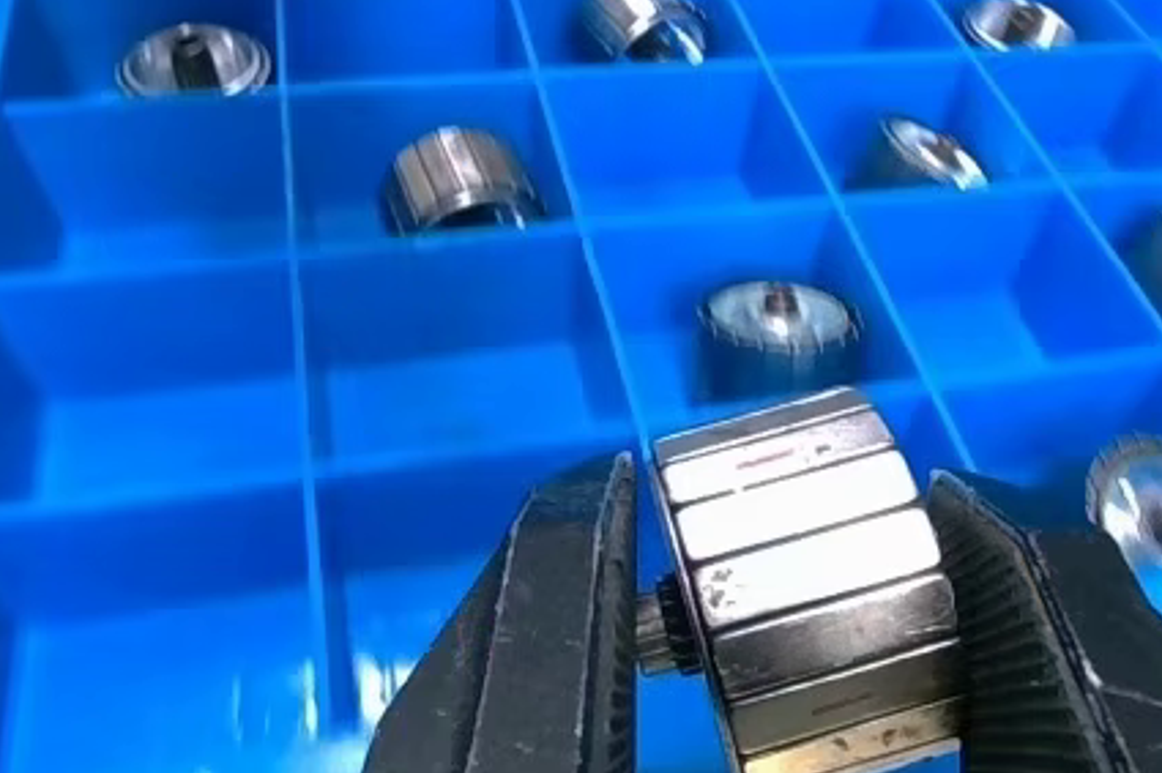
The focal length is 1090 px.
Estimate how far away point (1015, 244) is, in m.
0.236
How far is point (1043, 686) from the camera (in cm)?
7.1
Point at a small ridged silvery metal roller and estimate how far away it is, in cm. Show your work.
Pixel: (455, 178)
Endpoints: (387, 183), (524, 173)
Size in pixels = sqrt((524 - 387)^2 + (183 - 173)^2) = 137 px
Real size: about 2.8 cm
Distance from the camera = focal length * real size / size in pixels = 1090 * 2.8 / 137 = 22.3 cm
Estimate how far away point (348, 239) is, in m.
0.230
